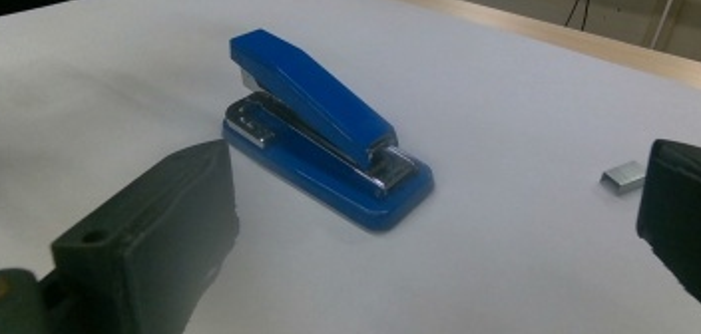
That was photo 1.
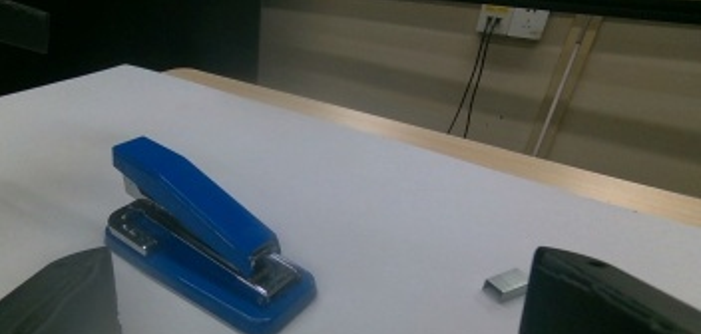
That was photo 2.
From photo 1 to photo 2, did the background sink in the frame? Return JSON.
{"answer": "yes"}

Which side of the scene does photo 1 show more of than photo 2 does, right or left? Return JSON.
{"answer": "left"}

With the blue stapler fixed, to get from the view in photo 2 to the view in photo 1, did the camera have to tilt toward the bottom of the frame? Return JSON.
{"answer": "yes"}

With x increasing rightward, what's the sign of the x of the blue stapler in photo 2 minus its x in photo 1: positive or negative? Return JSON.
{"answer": "negative"}

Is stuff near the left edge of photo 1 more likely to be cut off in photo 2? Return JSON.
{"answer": "yes"}

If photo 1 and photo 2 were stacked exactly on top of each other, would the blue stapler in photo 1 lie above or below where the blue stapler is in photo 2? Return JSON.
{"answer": "above"}

